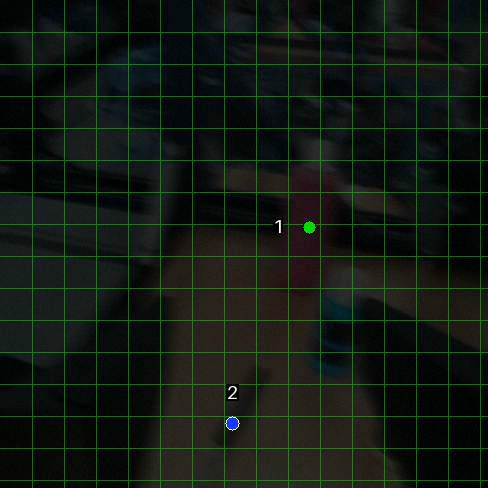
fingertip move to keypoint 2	Left by 7 mm / down by 194 mm / forward by 170 mm.
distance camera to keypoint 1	432 mm.
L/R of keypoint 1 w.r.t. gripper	Right.
